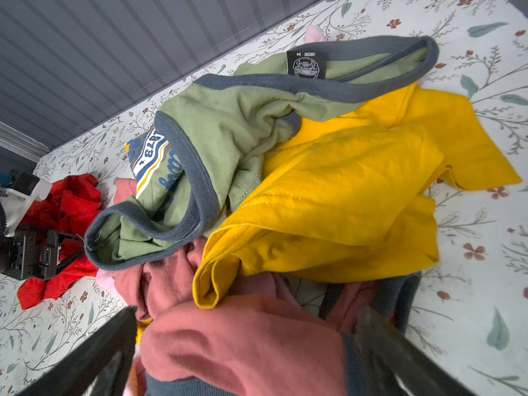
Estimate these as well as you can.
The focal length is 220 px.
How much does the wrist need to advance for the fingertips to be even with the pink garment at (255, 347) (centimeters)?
around 1.4 cm
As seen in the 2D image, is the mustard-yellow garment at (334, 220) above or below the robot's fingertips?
above
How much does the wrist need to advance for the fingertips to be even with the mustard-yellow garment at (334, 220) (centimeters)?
around 5.8 cm
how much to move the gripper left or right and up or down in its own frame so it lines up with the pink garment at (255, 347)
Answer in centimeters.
right by 0.6 cm, down by 4.2 cm
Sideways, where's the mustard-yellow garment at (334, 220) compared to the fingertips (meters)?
right by 0.058 m
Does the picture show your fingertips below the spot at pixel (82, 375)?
no
